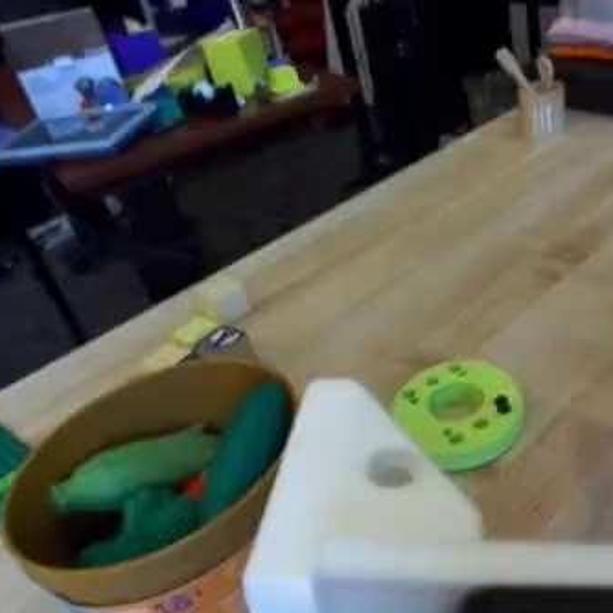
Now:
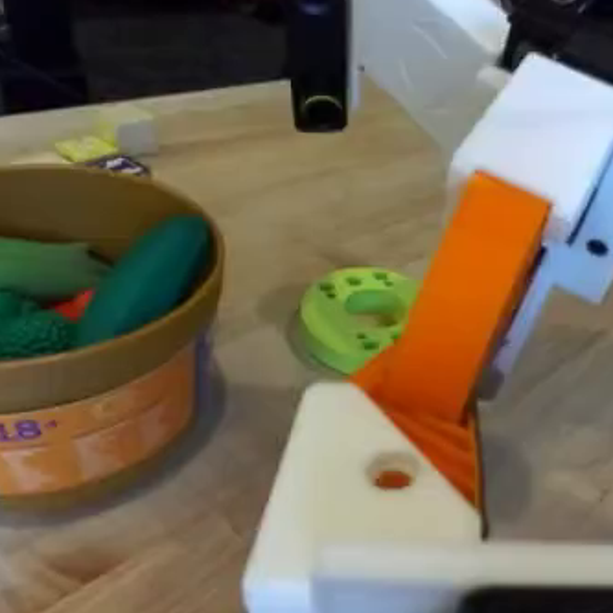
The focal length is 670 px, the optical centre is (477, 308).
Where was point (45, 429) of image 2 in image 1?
[194, 599]
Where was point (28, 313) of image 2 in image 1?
[168, 500]
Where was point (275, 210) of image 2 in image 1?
[356, 331]
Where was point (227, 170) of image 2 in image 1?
[310, 306]
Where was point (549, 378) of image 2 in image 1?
out of view
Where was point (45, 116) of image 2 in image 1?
[161, 308]
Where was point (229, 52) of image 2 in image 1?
[312, 169]
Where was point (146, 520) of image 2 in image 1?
out of view
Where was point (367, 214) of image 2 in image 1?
[436, 308]
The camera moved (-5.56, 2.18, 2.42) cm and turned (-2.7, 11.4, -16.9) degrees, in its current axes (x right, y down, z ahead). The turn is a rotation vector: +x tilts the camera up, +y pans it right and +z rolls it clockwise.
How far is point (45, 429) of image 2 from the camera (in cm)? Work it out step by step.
Same point in image 1: (194, 599)
Lens distortion: small
Corrected for the turn = (194, 599) rotated by (2.7, -11.4, 16.9) degrees = (-52, 472)
Parallax in x = -52 − 45 = -97 px
Pixels from centre = -52 − 477 = -529 px
Depth = (focal length × move right − pixels from centre × move ahead) ÷ parallax = (670 × (-5.56) − (-529) × 2.42) ÷ (-97) = (-3725.2 − (-1280.18)) ÷ (-97) = -2445.02 ÷ (-97) = 25.2 cm
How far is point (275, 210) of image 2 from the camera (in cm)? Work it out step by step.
Same point in image 1: (356, 331)
Lens distortion: small
Corrected for the turn = (356, 331) rotated by (2.7, -11.4, 16.9) degrees = (216, 242)
Parallax in x = 216 − 275 = -59 px
Pixels from centre = 216 − 477 = -261 px
Depth = (focal length × move right − pixels from centre × move ahead) ÷ parallax = (670 × (-5.56) − (-261) × 2.42) ÷ (-59) = (-3725.2 − (-631.62)) ÷ (-59) = -3093.58 ÷ (-59) = 52.4 cm
